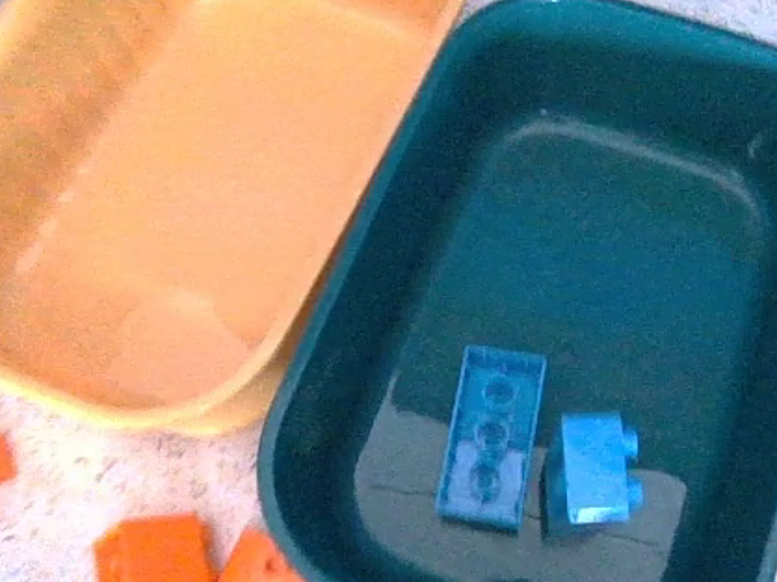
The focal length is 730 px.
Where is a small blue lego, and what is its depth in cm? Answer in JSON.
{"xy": [499, 398], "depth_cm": 27.7}
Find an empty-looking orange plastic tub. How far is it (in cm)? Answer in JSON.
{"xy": [134, 171], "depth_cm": 32.6}
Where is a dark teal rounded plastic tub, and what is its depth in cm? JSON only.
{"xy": [618, 186], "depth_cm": 32.6}
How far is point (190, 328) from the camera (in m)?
0.306
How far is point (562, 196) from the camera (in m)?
0.325
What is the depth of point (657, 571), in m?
0.279
